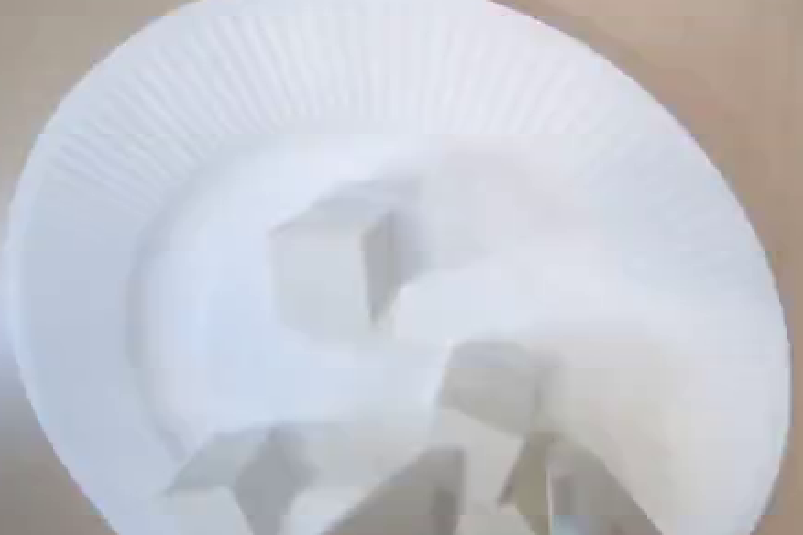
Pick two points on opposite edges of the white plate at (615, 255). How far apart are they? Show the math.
Actual span ≈ 18.9 cm
Edge pixels: (15, 318), (765, 258)
Apparent span = √((765 − 15)² + (318 − 258)²) = 752 px
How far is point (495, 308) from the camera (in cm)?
15.7
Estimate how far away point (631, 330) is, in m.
0.149
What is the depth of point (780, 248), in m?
0.143
